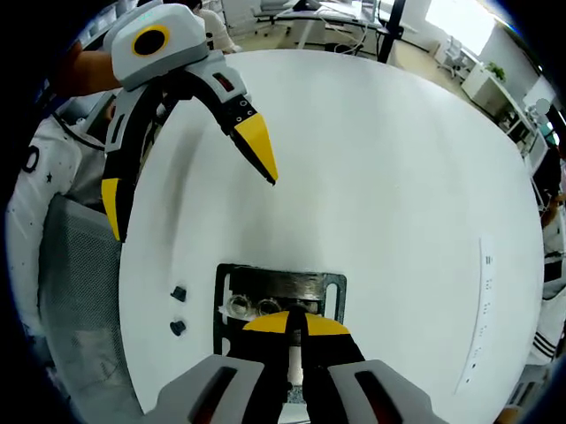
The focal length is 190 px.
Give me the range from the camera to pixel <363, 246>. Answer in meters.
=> Estimated at 0.199m.
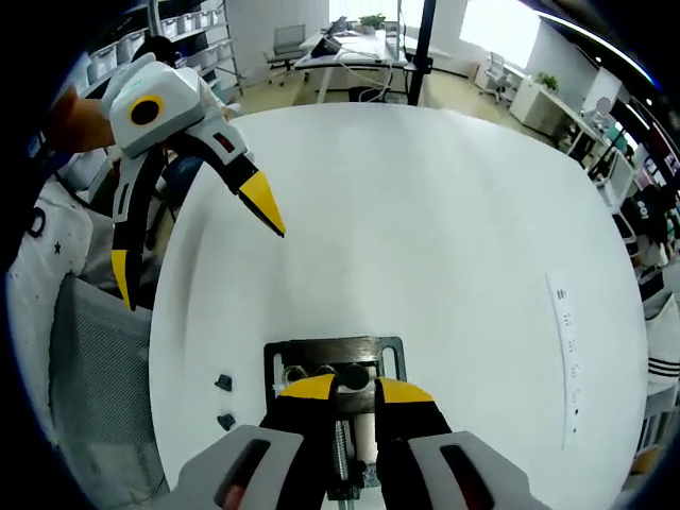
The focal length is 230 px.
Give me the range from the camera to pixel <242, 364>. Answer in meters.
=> Estimated at 0.202m.
